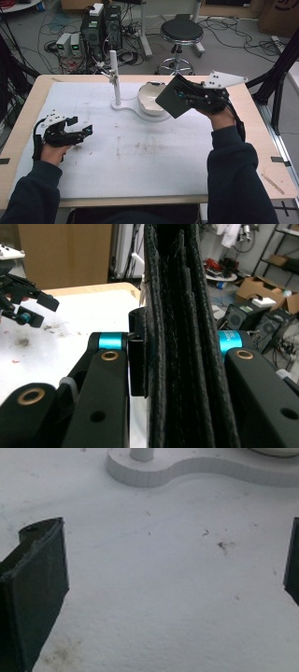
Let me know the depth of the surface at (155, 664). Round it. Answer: 16 cm
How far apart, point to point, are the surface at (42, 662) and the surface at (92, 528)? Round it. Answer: 10 cm
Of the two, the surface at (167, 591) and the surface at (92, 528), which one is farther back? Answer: the surface at (92, 528)
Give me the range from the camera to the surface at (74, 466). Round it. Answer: 27 cm
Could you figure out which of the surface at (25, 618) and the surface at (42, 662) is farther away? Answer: the surface at (42, 662)
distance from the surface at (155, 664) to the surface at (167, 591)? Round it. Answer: 5 cm
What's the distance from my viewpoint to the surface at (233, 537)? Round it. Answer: 23 cm
